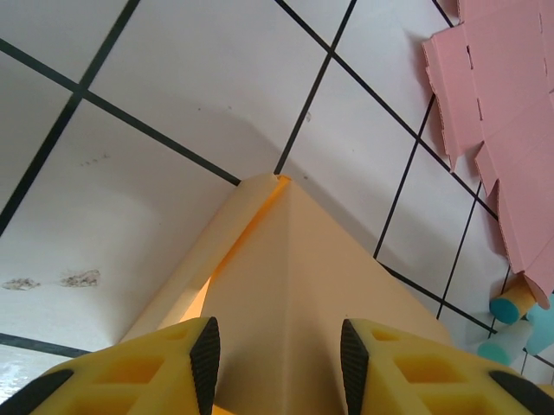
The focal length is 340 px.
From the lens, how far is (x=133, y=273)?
0.509 feet

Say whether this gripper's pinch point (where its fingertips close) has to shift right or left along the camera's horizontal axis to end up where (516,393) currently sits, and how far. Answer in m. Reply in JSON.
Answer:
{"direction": "right", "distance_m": 0.039}

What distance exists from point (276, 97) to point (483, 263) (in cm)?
26.5

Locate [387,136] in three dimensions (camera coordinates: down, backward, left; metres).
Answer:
(-0.052, -0.240, -0.079)

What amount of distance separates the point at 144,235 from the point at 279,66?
4.53 inches

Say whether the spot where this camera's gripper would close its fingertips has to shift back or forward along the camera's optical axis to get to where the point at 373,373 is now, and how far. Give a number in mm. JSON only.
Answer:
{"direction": "back", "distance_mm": 28}

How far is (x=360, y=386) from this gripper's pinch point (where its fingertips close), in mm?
26

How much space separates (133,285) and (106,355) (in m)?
0.09

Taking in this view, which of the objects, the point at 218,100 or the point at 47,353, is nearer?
the point at 47,353

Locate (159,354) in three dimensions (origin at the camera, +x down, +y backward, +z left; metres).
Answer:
(0.030, -0.071, 0.024)

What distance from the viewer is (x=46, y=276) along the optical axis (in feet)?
0.45

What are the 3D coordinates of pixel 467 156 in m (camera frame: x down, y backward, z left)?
(-0.047, -0.297, -0.167)

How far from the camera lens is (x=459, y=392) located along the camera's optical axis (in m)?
0.06

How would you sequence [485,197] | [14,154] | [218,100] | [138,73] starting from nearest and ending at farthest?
[14,154] → [138,73] → [218,100] → [485,197]

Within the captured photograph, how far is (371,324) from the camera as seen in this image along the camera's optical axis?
85mm

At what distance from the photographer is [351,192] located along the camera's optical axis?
0.23 m

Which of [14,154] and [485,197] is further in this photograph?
[485,197]

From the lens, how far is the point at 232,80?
0.17 meters

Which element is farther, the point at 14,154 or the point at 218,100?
the point at 218,100

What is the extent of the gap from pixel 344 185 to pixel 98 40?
0.502ft

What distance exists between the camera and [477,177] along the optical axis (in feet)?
1.01

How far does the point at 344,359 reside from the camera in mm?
92

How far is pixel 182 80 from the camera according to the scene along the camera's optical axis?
16.1 cm

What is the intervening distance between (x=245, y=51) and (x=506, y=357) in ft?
1.08

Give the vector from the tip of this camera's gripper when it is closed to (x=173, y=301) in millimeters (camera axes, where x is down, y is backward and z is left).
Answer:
(4, -49, 44)

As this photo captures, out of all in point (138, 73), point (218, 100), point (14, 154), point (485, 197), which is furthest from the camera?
point (485, 197)
